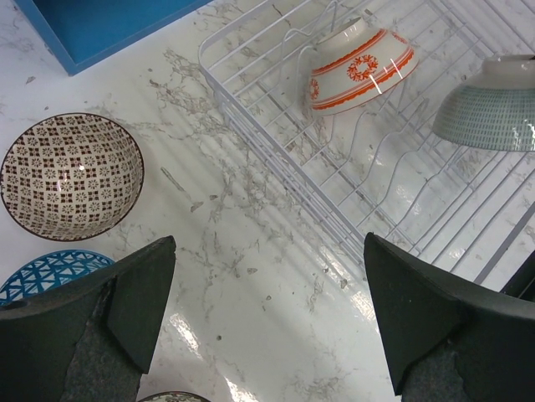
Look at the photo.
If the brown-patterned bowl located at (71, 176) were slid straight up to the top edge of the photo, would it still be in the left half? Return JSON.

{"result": "yes"}

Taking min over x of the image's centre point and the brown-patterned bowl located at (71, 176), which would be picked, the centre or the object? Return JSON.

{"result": "the object"}

